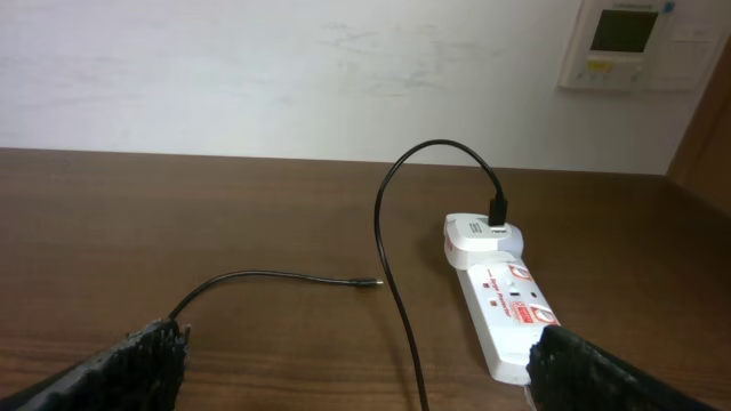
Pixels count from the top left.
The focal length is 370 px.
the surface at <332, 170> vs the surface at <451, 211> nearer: surface at <451, 211>
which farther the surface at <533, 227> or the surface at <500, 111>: surface at <500, 111>
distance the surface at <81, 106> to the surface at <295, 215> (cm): 40
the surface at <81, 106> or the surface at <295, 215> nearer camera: surface at <295, 215>
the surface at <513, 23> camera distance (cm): 53
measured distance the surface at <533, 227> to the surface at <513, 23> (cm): 30
